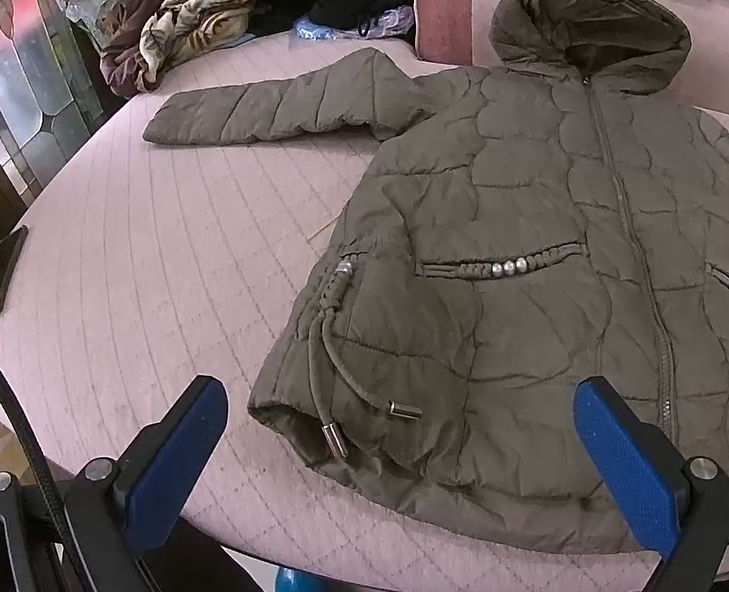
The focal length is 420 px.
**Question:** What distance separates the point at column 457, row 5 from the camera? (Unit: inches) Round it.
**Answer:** 23in

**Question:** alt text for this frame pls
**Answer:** A hooded quilted jacket laid out on a pink padded surface, with two blue-padded gripper fingers in the foreground.

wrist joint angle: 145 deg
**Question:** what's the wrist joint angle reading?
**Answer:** The wrist joint angle reads 145 deg.

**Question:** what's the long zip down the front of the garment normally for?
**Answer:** Opening and closing it

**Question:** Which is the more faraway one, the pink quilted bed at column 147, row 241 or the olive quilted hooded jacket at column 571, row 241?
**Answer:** The pink quilted bed

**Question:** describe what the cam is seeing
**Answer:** An olive-grey quilted coat with a hood and drawcords lies spread on a pink quilted surface, with a heap of fabric behind it and the gripper's blue pads at the lower edges.

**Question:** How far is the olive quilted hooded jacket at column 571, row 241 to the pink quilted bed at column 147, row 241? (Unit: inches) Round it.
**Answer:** 17in

